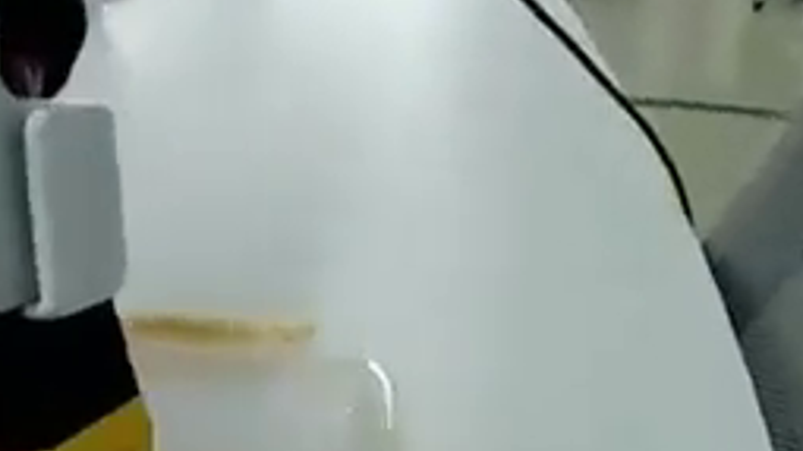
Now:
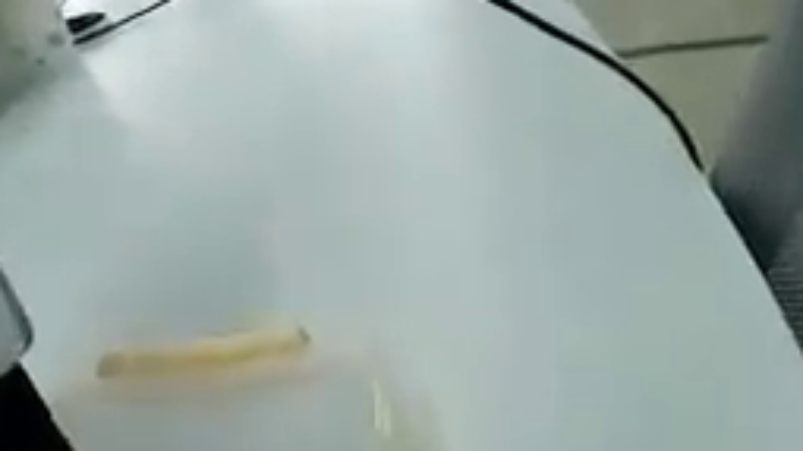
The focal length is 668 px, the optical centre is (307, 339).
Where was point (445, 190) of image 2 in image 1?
[455, 211]
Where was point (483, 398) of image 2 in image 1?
[468, 416]
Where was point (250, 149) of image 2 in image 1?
[268, 134]
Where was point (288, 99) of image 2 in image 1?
[311, 91]
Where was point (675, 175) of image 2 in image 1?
[668, 229]
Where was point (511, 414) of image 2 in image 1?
[493, 435]
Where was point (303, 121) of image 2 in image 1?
[324, 116]
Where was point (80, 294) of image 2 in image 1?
hidden
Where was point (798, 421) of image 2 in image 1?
out of view
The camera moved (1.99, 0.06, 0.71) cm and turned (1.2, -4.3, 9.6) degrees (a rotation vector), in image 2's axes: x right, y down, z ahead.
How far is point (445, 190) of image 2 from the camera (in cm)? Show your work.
Match in image 1: (455, 211)
Lens distortion: small
Without the rotation = (455, 211) rotated by (-1.2, 4.3, -9.6) degrees = (485, 196)
Shift in x = 485 − 445 = 40 px
Pixels from centre = 485 − 307 = 178 px
Depth = (focal length × move right − pixels from centre × move ahead) / shift = (668 × 1.99 − 178 × 0.71) / 40 = (1329.32 − 126.38) / 40 = 1202.94 / 40 = 30.1 cm
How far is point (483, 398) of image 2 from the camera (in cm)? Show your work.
Match in image 1: (468, 416)
Lens distortion: small
Without the rotation = (468, 416) rotated by (-1.2, 4.3, -9.6) degrees = (534, 399)
Shift in x = 534 − 483 = 51 px
Pixels from centre = 534 − 307 = 227 px
Depth = (focal length × move right − pixels from centre × move ahead) / shift = (668 × 1.99 − 227 × 0.71) / 51 = (1329.32 − 161.17) / 51 = 1168.15 / 51 = 22.9 cm
